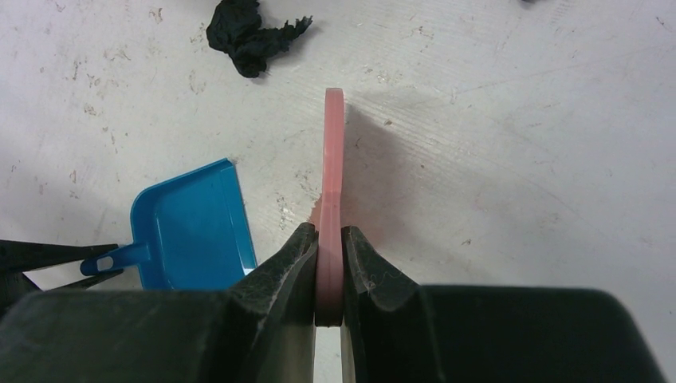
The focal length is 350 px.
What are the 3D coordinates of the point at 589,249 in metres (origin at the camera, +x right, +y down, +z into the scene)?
(0.165, 0.038, 0.223)

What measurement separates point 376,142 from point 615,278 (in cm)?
18.2

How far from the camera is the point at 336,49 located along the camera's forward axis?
285 millimetres

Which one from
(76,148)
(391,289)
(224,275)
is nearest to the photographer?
(391,289)

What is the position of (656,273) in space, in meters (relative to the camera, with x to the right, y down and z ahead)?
(0.198, 0.051, 0.210)

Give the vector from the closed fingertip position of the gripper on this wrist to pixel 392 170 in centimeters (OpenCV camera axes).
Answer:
(4.7, -3.4, 11.8)

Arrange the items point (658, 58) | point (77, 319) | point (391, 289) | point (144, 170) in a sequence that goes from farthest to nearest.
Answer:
point (144, 170)
point (658, 58)
point (391, 289)
point (77, 319)

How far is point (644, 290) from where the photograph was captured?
212 mm

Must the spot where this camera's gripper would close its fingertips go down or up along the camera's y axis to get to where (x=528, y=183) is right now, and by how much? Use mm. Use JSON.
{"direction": "up", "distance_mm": 23}

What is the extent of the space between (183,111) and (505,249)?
31.0 centimetres

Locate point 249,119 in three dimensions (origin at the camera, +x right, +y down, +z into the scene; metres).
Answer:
(-0.078, -0.065, 0.314)

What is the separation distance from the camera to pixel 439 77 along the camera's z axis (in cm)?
25.7

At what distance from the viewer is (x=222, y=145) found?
1.060ft

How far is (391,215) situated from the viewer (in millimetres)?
268

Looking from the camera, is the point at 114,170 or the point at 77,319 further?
the point at 114,170

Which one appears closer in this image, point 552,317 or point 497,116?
point 552,317

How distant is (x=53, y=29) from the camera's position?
1.345 feet

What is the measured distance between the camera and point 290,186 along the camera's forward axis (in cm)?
29.8

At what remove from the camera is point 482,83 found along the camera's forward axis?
246 mm

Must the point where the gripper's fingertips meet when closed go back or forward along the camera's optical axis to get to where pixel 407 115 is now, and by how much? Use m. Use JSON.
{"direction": "forward", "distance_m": 0.115}

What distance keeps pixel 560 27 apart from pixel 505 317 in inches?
10.60

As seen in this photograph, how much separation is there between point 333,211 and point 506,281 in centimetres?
17.2

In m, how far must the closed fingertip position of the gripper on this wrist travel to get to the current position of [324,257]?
0.034

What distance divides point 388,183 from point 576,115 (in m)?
0.133

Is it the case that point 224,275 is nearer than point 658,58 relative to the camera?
No

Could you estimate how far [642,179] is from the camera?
0.213 meters

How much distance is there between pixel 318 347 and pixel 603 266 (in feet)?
0.705
